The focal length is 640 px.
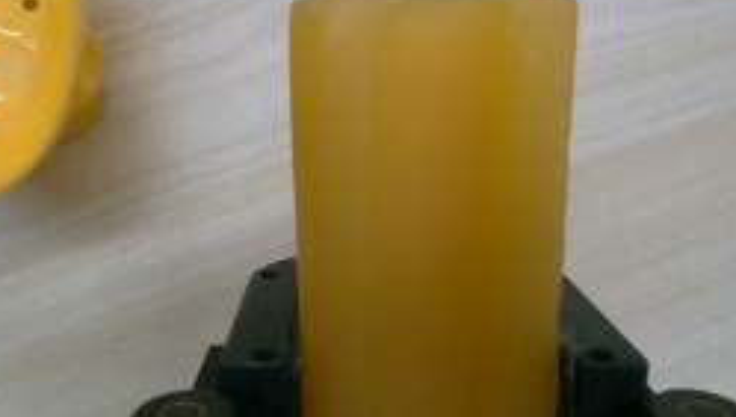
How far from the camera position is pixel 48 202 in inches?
7.69

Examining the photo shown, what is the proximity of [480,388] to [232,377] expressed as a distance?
0.097 ft

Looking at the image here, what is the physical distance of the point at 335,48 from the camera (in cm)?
7.0

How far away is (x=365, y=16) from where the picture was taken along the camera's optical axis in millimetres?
69

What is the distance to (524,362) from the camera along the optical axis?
2.99 inches

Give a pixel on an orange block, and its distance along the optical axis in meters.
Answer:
(433, 276), 0.072 meters

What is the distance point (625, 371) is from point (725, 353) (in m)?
0.19

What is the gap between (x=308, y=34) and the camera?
72 millimetres

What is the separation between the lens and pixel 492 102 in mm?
70

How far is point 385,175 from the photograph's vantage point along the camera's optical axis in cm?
7.1

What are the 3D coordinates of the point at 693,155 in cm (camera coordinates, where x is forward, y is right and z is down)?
(23.7, 11.8, -1.9)

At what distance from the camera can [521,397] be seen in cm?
7.6

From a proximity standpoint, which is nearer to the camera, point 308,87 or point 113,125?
point 308,87

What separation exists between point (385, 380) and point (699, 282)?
20.0 cm

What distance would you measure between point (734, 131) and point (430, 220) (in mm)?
214

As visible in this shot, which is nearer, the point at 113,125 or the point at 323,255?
the point at 323,255

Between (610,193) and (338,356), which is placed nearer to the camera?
(338,356)

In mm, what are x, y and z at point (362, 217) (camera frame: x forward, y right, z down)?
(72, -1, 1)
